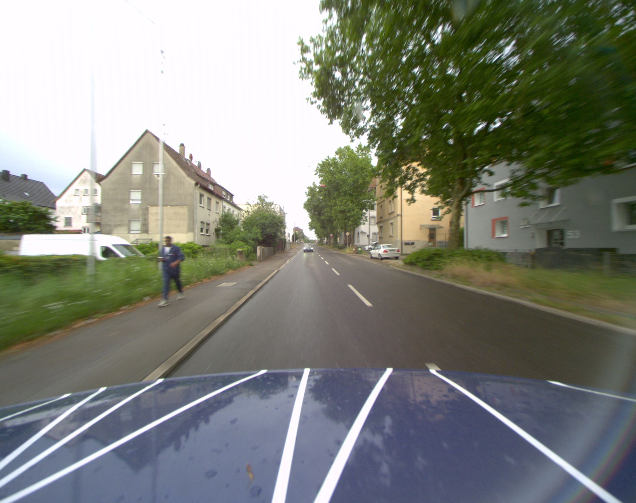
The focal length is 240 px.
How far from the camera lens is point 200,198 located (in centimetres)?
2487

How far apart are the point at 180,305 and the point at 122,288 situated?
185 centimetres

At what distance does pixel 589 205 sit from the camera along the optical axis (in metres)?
13.2

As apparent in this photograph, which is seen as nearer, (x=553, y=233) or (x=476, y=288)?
(x=476, y=288)

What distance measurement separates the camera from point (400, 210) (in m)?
32.3

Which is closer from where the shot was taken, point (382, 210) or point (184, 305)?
point (184, 305)

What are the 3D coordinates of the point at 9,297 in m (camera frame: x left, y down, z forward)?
(5.94, 0.89, 4.47)

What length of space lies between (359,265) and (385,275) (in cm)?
545

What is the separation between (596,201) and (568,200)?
4.43 feet

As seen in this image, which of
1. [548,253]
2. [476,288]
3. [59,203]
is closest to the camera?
[476,288]

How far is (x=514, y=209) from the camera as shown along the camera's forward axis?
58.4 feet

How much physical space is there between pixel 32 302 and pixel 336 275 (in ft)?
34.3

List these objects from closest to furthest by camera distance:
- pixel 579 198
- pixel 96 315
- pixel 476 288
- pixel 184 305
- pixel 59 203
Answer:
1. pixel 96 315
2. pixel 184 305
3. pixel 476 288
4. pixel 579 198
5. pixel 59 203

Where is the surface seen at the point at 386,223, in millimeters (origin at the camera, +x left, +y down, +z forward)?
(-10244, -4181, 37313)

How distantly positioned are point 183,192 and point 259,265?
11.4m

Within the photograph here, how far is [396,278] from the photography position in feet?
36.0

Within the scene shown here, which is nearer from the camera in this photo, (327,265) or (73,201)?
(327,265)

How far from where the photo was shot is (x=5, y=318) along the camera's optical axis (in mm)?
4349

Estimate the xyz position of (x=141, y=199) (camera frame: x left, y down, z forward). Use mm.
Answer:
(16816, -4942, 22392)

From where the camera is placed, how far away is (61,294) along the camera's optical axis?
16.4 ft

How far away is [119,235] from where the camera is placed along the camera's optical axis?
73.0ft

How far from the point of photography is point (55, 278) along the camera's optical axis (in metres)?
7.17

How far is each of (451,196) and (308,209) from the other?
147 feet
